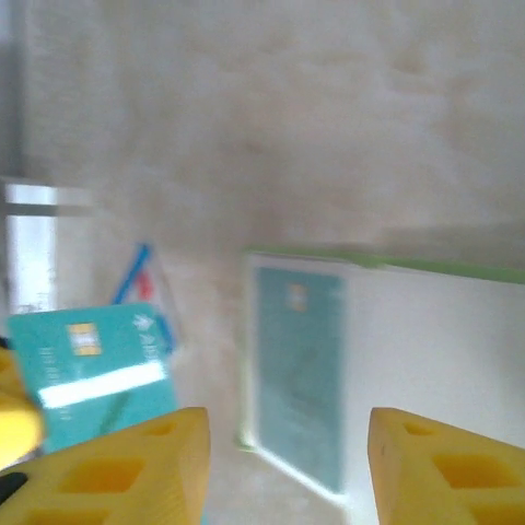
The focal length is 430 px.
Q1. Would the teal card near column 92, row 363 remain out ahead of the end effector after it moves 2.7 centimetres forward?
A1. yes

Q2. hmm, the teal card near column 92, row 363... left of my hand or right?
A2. left

